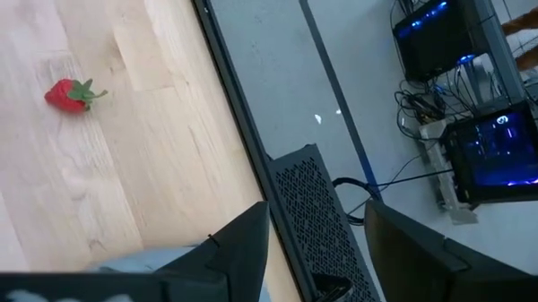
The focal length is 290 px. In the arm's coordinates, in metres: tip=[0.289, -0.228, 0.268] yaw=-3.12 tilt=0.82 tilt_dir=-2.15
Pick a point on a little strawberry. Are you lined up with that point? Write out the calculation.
Little strawberry: pixel (70, 97)
Where the gripper would land if lowered vertically: (171, 237)
Error right in the picture ≈ -0.117 m
Error up in the picture ≈ 0.132 m
Picture right, in the arm's axes = (cos(yaw), sin(yaw)) = (cos(-3.12), sin(-3.12)) = (-1.000, -0.022)
Picture up, in the arm's axes = (-sin(yaw), cos(yaw)) = (0.022, -1.000)
Move = error right × picture right + error up × picture up = -0.117 × (-1.000, -0.022) + 0.132 × (0.022, -1.000) = (0.120, -0.129) m
New position = tip + move = (0.289, -0.228) + (0.120, -0.129) = (0.409, -0.357) m
Length of the move = √(0.120² + (-0.129)²) = 0.176 m
Lined up (within 0.02 m)? 0.176 ≥ 0.02, so no
